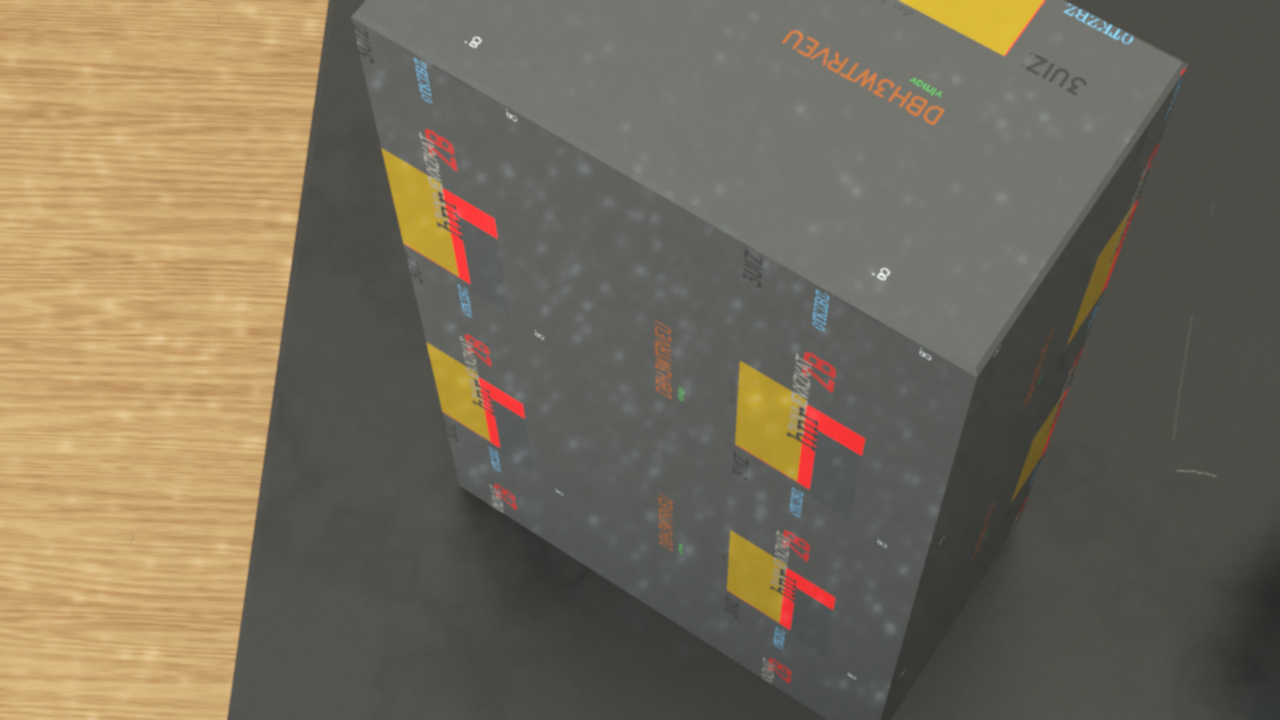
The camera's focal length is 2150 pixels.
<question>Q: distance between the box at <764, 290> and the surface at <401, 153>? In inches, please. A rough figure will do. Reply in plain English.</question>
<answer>The surface at <401, 153> lies at a distance from the box at <764, 290> of about 3 inches.</answer>
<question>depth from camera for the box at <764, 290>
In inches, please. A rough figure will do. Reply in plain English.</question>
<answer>The camera sees the box at <764, 290> at a depth of 12 inches.</answer>
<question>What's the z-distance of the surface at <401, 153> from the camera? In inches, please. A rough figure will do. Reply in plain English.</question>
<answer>Looking through the camera, the surface at <401, 153> is about 13 inches away.</answer>
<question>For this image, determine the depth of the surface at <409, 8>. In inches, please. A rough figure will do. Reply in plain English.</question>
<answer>The surface at <409, 8> appears at a camera distance of 12 inches.</answer>
